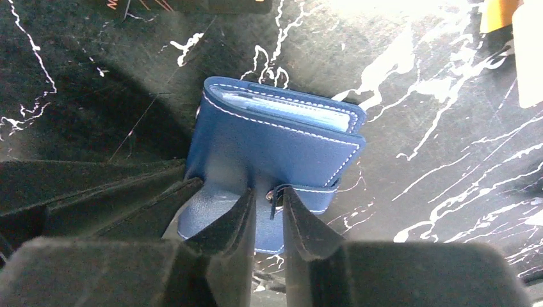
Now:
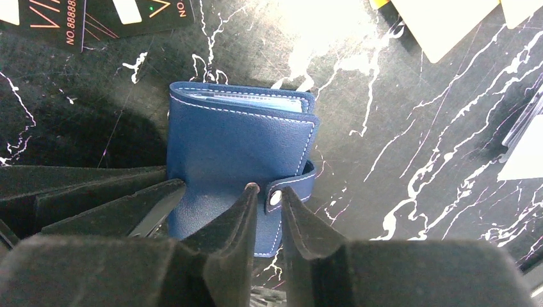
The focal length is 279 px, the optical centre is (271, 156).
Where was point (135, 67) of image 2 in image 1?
[185, 48]
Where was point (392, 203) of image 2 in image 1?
[411, 222]
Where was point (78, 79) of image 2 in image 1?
[114, 50]
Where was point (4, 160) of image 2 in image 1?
[16, 123]
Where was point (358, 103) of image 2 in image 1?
[418, 128]
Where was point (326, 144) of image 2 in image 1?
[369, 162]
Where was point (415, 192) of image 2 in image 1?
[437, 216]
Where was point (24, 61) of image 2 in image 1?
[51, 17]
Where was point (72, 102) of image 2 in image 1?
[103, 74]
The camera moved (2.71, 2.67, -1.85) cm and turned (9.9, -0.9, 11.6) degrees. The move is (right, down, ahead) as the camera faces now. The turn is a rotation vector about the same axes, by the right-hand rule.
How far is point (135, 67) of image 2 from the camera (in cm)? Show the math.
Match in image 1: (185, 48)
Lens distortion: small
With the camera's turn undone = (185, 48) rotated by (-9.9, 0.9, -11.6) degrees = (179, 118)
Shift in y = 118 − 67 = 51 px
Pixels from centre = 118 − 156 = -38 px
Depth = (focal length × move down − pixels from centre × move ahead) / shift = (279 × 2.67 − (-38) × (-1.85)) / 51 = (744.93 − 70.3) / 51 = 674.63 / 51 = 13.2 cm
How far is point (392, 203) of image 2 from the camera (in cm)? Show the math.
Match in image 1: (411, 222)
Lens distortion: small
With the camera's turn undone = (411, 222) rotated by (-9.9, 0.9, -11.6) degrees = (440, 243)
Shift in x = 440 − 392 = 48 px
Pixels from centre = 440 − 271 = 169 px
Depth = (focal length × move right − pixels from centre × move ahead) / shift = (279 × 2.71 − 169 × (-1.85)) / 48 = (756.09 − (-312.65)) / 48 = 1068.74 / 48 = 22.3 cm
